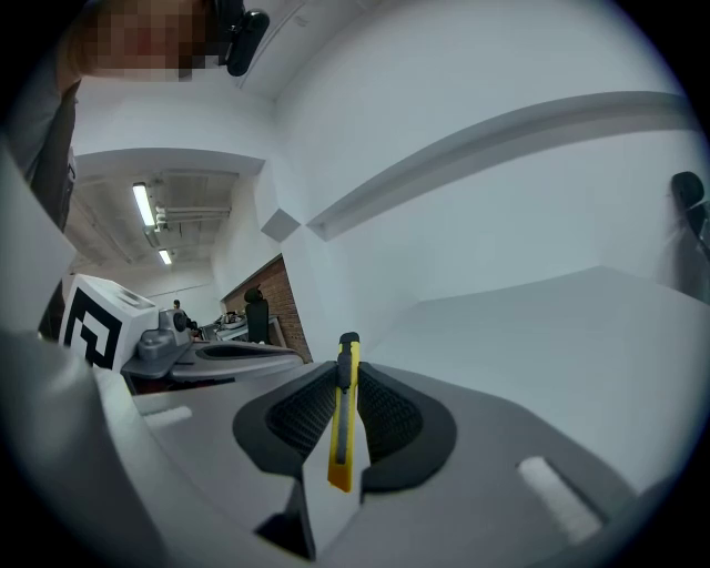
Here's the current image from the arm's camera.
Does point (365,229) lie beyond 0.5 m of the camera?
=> Yes
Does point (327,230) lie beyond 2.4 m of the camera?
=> No
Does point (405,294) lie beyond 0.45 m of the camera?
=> Yes
